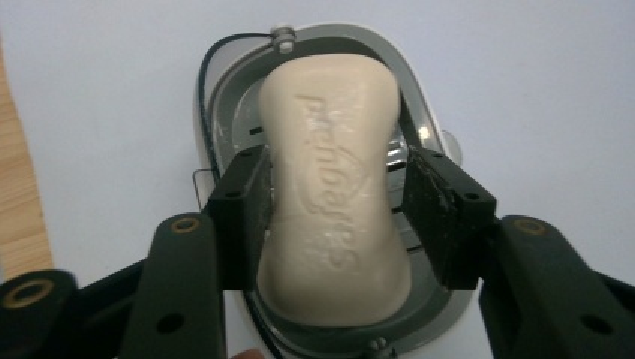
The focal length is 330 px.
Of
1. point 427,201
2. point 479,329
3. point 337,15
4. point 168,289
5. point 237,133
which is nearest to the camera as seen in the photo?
point 168,289

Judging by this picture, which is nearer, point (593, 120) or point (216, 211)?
point (216, 211)

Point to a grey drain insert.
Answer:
(400, 72)

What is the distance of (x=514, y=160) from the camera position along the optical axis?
0.165m

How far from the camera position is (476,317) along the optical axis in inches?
5.97

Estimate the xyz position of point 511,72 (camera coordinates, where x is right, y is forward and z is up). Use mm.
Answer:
(103, 172, 57)

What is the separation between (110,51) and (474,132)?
196 mm

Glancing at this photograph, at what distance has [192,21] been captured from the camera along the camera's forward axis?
0.175m

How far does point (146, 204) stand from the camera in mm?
159

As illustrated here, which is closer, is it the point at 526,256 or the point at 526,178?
the point at 526,256

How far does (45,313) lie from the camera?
0.168 feet

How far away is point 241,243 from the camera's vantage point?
76 mm

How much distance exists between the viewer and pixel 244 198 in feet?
0.245

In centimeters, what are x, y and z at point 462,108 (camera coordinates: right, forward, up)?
(7.5, 16.9, 3.7)

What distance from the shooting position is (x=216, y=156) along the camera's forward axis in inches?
4.50

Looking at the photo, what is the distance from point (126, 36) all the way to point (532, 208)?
22.9 centimetres

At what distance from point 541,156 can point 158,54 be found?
207 mm

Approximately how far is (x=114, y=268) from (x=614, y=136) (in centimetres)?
26.0
